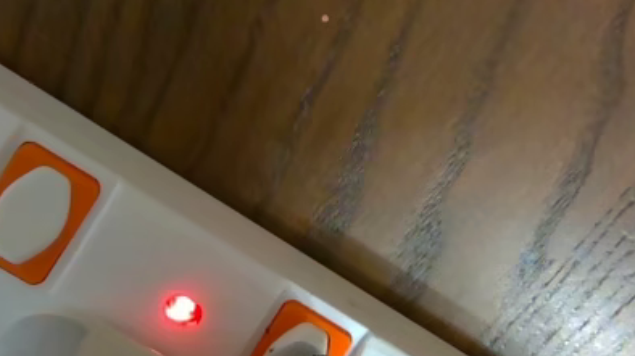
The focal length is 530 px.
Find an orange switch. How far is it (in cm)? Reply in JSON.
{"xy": [41, 197], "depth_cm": 9.1}
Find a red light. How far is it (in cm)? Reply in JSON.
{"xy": [181, 306], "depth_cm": 9.6}
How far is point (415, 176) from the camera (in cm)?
11.0
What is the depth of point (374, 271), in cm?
11.6
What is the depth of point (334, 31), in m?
0.10
